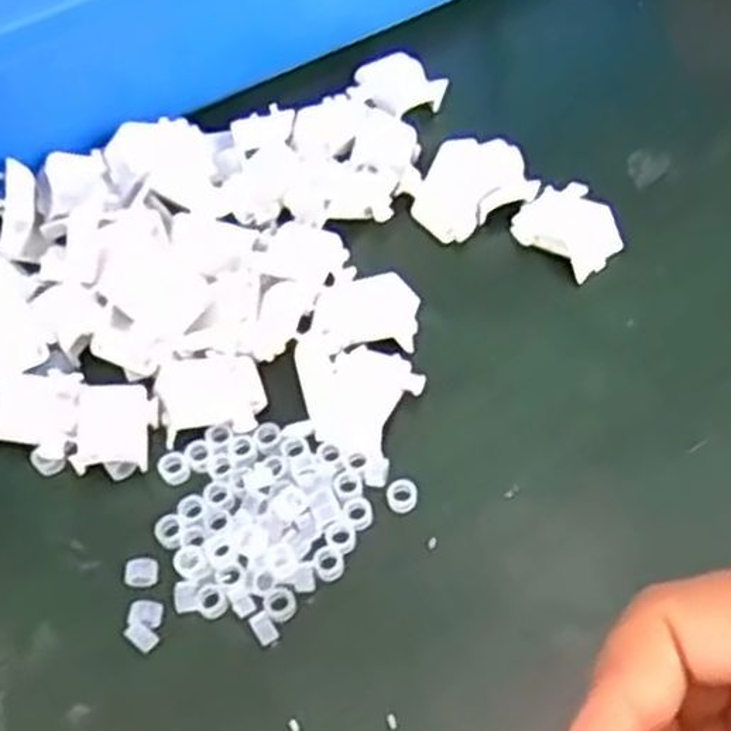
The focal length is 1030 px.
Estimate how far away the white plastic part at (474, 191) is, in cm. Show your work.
Edges: (412, 217), (520, 150)
Physical size ≈ 4.4 cm
Apparent size = √((520 - 412)² + (217 - 150)²) = 127 px
Distance = focal length · physical size / apparent size = 1030 · 4.4 / 127 = 35.7 cm
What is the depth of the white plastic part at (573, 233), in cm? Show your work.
Edges: (530, 201), (604, 268)
Physical size ≈ 3.4 cm
Apparent size = √((604 - 530)² + (268 - 201)²) = 100 px
Distance = focal length · physical size / apparent size = 1030 · 3.4 / 100 = 35.0 cm
